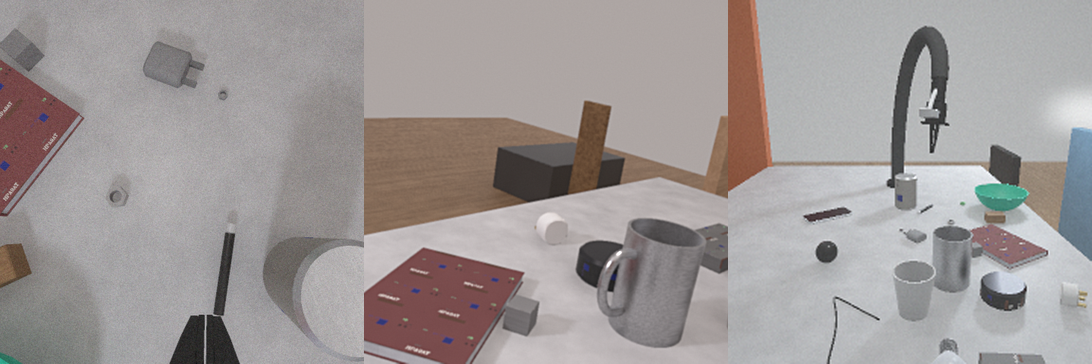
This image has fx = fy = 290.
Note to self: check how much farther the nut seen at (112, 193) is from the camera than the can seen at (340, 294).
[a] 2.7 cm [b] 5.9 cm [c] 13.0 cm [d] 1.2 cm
[c] 13.0 cm

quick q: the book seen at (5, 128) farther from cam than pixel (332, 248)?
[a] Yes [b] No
[a] Yes

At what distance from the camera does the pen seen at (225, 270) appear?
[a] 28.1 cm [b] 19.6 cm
[a] 28.1 cm

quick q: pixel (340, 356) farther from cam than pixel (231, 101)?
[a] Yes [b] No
[b] No

